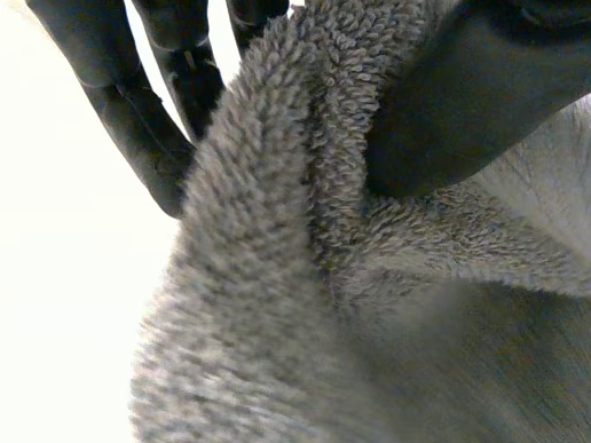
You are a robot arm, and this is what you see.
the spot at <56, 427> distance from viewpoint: 0.594 m.
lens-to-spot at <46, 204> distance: 0.580 m.
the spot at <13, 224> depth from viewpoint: 0.565 m.
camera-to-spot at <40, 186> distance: 0.576 m.
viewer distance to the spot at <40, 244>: 0.579 m.
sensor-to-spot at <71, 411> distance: 0.602 m.
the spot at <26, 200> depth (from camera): 0.570 m.
